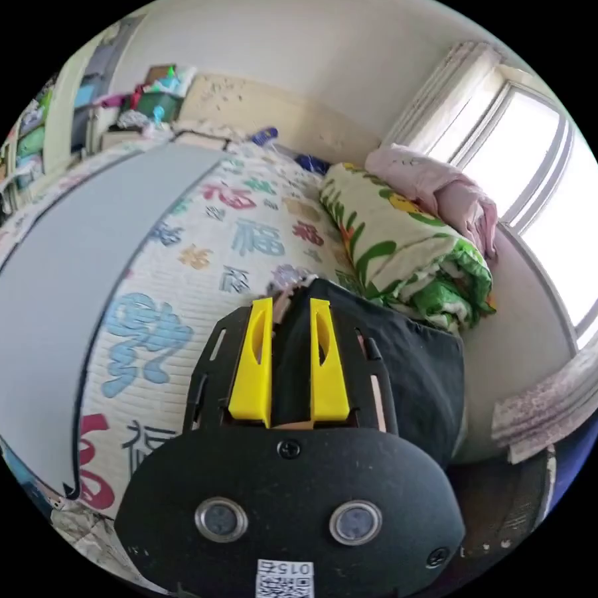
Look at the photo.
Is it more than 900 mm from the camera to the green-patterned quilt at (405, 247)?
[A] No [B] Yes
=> [A] No
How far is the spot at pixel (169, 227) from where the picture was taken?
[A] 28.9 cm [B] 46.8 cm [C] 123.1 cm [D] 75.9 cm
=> [B] 46.8 cm
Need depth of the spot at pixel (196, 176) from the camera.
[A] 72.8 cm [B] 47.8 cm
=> [A] 72.8 cm
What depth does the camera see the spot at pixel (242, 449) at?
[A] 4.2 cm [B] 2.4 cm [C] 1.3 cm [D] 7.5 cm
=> [A] 4.2 cm
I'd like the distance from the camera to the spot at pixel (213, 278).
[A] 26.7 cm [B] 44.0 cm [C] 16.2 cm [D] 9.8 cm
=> [B] 44.0 cm
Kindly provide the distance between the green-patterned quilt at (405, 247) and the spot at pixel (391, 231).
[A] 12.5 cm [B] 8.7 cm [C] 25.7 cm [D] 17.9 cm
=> [B] 8.7 cm
